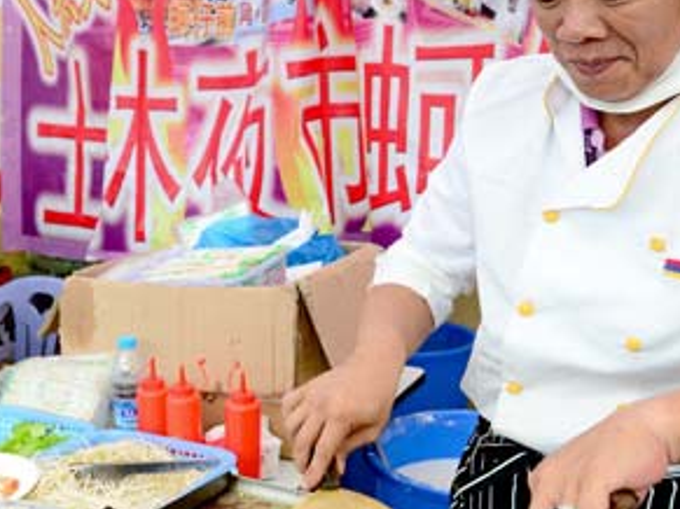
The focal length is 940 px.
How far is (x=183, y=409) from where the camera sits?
202 centimetres

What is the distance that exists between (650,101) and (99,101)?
2.76m

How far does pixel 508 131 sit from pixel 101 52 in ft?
8.30

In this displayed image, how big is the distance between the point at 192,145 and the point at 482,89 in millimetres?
1808

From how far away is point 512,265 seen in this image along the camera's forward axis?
1502mm

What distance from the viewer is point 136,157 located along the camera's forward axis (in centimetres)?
341

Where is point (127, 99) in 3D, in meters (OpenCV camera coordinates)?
(-0.78, -0.57, 3.39)

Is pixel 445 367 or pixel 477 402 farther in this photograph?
pixel 445 367

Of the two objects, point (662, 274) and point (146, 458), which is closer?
point (662, 274)

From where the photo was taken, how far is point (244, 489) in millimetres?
1454

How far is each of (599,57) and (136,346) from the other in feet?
4.74

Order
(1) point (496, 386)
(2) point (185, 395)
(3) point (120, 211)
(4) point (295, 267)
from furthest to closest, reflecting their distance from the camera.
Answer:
(3) point (120, 211)
(4) point (295, 267)
(2) point (185, 395)
(1) point (496, 386)

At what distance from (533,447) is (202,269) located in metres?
1.20

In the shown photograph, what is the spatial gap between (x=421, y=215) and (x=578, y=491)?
0.79 metres

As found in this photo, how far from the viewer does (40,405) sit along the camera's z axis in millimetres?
2171

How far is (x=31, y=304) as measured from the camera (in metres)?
3.78

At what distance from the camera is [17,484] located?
1.69 meters

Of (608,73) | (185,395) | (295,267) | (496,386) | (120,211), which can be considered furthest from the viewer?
(120,211)

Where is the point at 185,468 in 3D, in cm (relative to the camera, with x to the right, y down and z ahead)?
(-30, 41, 178)

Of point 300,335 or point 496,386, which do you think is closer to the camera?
point 496,386

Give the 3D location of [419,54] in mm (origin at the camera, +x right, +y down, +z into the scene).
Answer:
(241, -616, 2942)

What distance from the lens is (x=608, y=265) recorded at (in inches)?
54.0

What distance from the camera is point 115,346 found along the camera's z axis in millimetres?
2382
